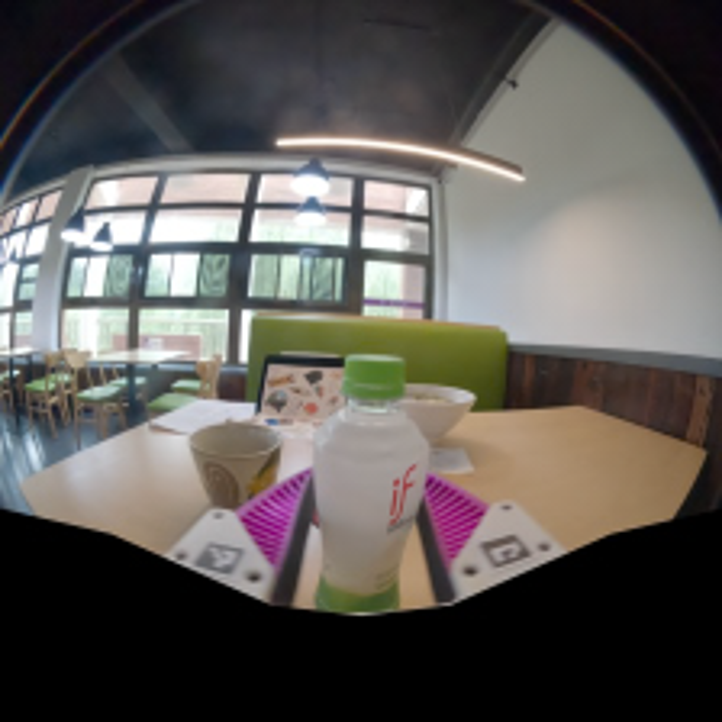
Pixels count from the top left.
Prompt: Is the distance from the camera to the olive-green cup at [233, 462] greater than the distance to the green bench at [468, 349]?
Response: No.

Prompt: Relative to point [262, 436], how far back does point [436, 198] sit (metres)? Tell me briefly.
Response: Close to 2.69m.

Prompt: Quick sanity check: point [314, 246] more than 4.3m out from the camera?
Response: No.

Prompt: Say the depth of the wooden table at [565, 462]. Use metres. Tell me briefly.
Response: 0.38m or so.

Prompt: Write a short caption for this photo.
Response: A gripper holds a green-capped bottle over a table in a bright café-like room.

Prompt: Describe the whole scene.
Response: A bottle with a green cap stands between purple and white gripper fingers in front of a light wooden table holding a cup, a bowl, some papers and a laptop covered in stickers. Behind the table is a green bench, with more tables and chairs off to the left. Large gridded windows let in daylight, and lamps hang from a dark ceiling.

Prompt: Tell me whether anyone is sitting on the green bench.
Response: No, nobody is sitting on the green bench.

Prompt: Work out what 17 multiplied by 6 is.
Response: It is 102.

